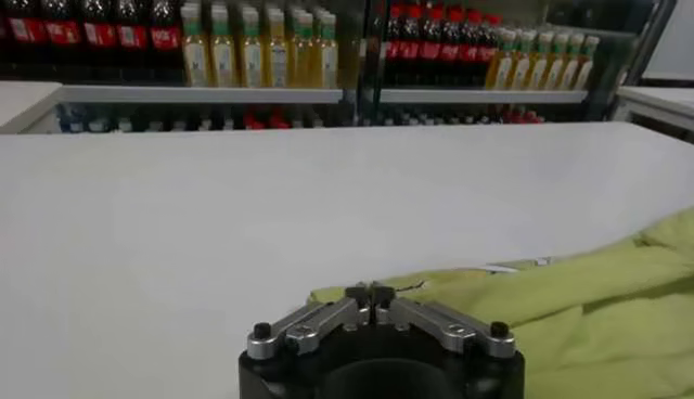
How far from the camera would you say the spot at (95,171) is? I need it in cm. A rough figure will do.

40 cm

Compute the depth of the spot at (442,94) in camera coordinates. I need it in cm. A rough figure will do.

117 cm

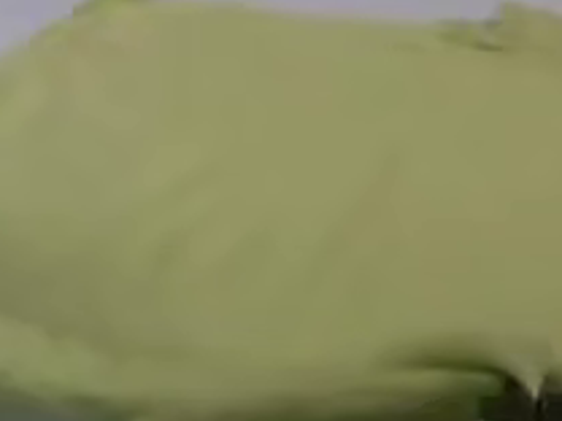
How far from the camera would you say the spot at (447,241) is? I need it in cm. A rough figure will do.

42 cm

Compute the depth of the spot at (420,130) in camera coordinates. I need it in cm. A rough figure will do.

51 cm

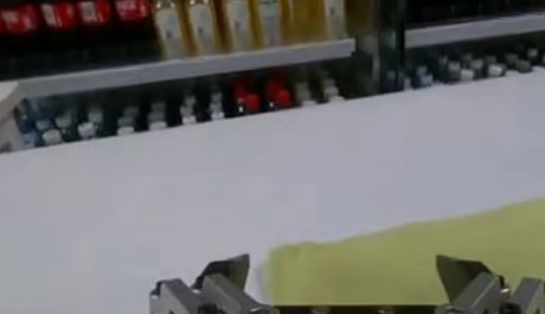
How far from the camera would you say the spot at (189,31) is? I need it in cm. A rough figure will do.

101 cm

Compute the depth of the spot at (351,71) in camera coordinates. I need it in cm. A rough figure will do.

111 cm

